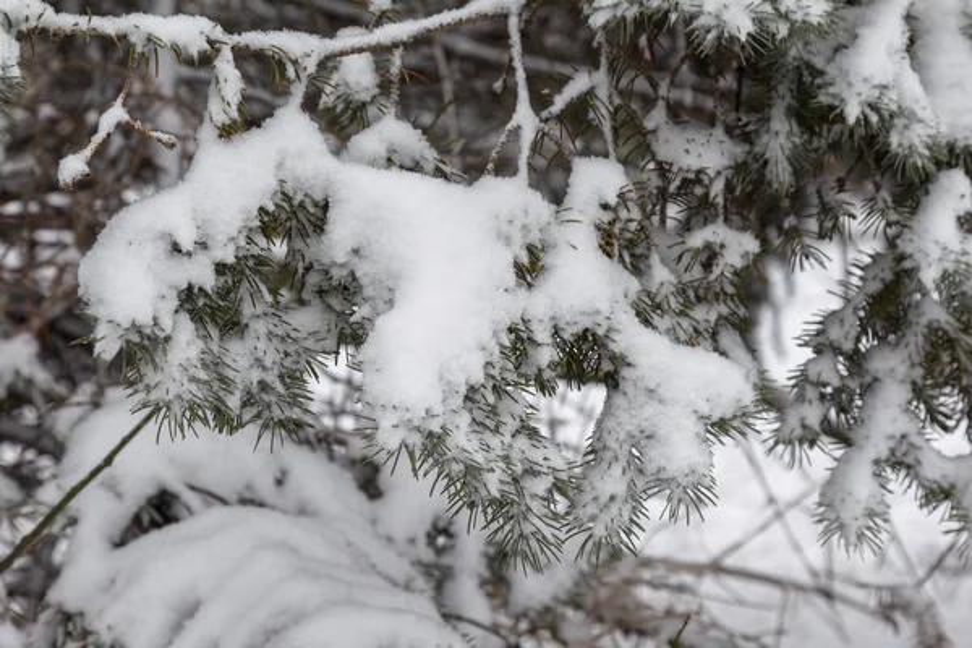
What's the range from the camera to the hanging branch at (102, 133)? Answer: 1.075 m
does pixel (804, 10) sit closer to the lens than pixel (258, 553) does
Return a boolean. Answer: true
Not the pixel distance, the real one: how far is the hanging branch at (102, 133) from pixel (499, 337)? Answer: 0.361 m
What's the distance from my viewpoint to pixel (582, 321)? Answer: 1.167 m
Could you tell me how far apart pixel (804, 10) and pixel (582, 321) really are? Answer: 0.330 m
